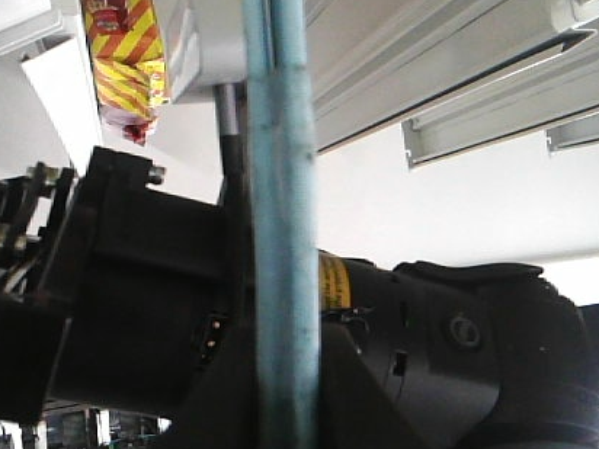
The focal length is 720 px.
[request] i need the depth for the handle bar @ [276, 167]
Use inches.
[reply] 3.6
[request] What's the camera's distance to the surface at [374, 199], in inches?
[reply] 58.5
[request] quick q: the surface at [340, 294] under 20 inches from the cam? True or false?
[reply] true
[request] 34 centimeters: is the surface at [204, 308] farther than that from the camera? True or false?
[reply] false
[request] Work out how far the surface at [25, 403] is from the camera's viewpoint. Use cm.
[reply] 17.5
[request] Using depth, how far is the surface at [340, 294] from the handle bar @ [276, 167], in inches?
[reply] 5.3
